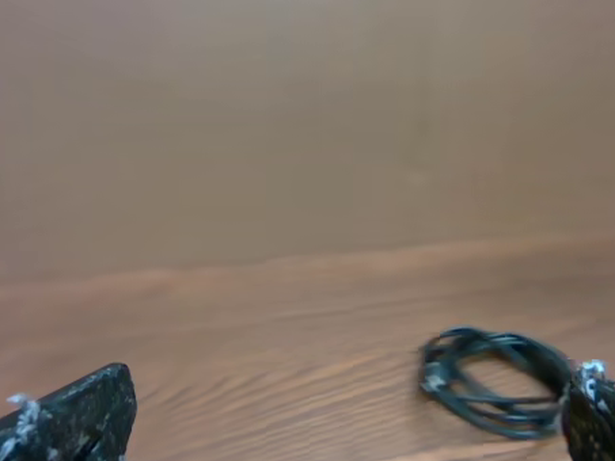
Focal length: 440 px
[request] Depth of the spot at pixel (402, 217) from the viewer in centimetres?
[reply] 67.7 centimeters.
[request] Need depth of the spot at pixel (53, 418) from the camera. Give it in centimetres.
[reply] 7.4 centimeters.
[request] Of the spot at pixel (431, 77) and the spot at pixel (542, 445), which sits deeper in the scene?
[reply] The spot at pixel (431, 77).
[request] Checking: how far is the spot at pixel (264, 433) from my camera right now in centimetres?
[reply] 34.9 centimeters.
